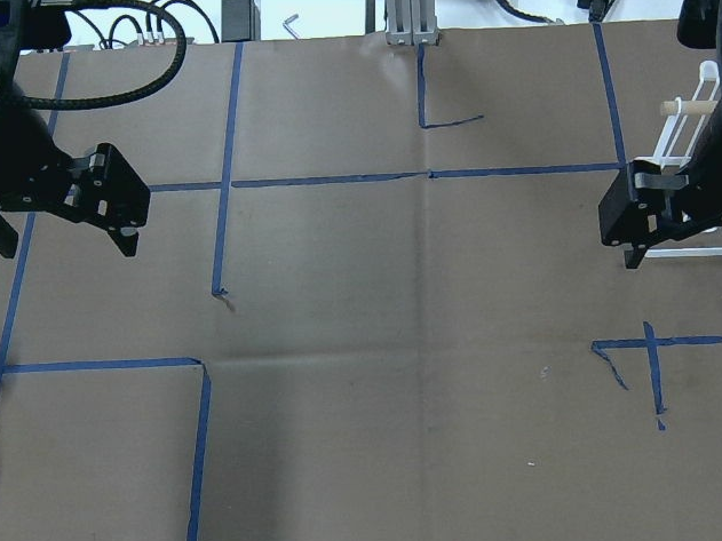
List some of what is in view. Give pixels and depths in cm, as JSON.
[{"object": "black power adapter", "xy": [240, 17], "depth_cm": 120.3}, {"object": "aluminium frame post", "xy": [412, 20], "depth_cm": 103.2}]
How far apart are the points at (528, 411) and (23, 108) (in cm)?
55.8
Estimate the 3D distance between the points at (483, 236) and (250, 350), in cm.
30.3
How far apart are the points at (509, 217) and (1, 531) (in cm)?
65.5
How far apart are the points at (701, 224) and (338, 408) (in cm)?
48.4
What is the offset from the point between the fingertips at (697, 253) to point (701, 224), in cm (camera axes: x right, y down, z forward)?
-2.6, -0.6, -8.0
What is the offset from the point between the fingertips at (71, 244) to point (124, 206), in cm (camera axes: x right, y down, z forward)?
6.5, -1.4, -7.2
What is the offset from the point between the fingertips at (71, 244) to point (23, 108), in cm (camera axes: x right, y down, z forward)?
2.9, -5.8, -13.5
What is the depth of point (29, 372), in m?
0.903
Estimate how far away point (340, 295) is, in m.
0.923
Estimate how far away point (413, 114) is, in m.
1.028
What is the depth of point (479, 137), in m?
1.001
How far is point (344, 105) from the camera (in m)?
1.039
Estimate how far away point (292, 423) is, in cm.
86.2
